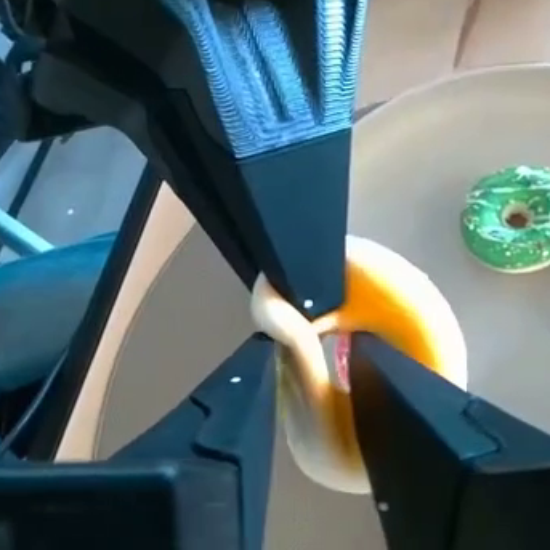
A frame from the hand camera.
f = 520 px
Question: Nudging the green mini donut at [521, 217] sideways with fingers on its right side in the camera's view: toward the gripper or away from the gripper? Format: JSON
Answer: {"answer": "toward the gripper"}

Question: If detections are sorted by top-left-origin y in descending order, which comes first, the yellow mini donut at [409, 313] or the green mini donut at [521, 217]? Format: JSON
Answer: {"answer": "the yellow mini donut"}

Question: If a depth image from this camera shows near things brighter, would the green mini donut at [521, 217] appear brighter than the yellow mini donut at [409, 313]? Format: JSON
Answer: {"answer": "no"}

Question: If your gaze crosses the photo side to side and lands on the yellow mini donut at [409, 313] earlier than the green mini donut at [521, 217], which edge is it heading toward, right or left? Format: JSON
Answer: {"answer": "right"}

